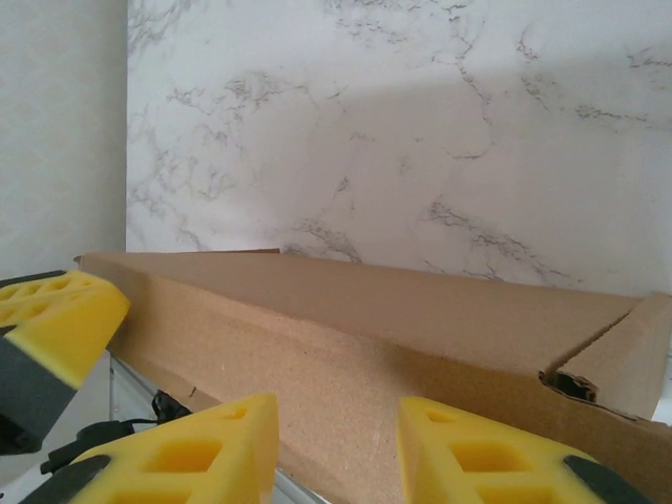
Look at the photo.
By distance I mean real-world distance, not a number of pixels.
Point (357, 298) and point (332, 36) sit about 25.7 centimetres from each other.
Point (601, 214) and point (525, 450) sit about 18.1 centimetres from each other.
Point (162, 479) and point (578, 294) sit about 19.9 centimetres from each other.
